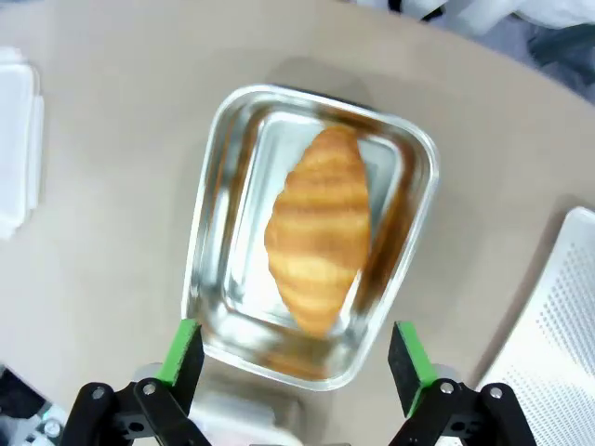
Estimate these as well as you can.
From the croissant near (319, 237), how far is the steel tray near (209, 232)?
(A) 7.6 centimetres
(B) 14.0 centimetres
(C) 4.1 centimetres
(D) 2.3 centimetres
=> (A) 7.6 centimetres
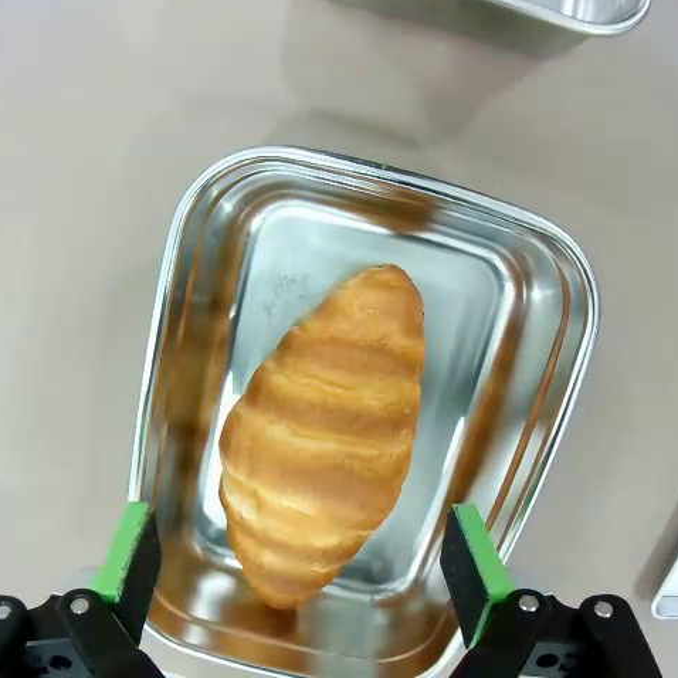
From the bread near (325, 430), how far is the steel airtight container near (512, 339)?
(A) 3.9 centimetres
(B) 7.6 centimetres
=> (B) 7.6 centimetres
